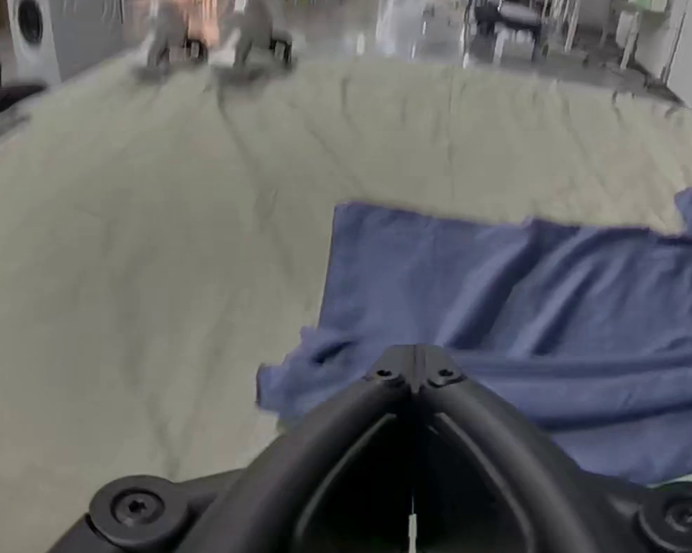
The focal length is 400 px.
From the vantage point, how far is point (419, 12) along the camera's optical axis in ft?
13.366

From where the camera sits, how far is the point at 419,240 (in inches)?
14.94

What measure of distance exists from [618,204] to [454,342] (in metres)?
0.329

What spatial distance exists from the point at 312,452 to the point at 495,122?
652 mm

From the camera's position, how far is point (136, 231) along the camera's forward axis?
383mm

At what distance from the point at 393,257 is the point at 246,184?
0.198m

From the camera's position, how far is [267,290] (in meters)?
0.337

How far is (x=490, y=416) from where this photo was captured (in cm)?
7.8

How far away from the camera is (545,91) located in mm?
745

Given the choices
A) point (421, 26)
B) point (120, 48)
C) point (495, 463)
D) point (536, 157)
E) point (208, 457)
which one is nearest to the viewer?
point (495, 463)

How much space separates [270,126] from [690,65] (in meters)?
3.366

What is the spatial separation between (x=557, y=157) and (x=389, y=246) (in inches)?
13.33

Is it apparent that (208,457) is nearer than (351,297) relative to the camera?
Yes

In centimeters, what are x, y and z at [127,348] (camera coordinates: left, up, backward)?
(17.0, -6.4, -28.8)

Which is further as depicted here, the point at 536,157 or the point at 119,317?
the point at 536,157

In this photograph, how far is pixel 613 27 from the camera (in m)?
3.498

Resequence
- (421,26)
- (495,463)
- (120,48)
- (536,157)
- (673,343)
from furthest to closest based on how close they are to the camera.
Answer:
(421,26) → (120,48) → (536,157) → (673,343) → (495,463)

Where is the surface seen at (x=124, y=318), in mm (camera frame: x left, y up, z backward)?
(184, -43, -308)

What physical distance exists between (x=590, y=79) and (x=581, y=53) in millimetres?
883

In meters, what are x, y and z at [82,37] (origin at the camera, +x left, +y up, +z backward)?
(1.609, 1.222, -1.724)

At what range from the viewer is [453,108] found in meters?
0.634

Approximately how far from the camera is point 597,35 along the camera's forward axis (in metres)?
3.619

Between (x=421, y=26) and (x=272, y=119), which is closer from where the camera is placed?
(x=272, y=119)
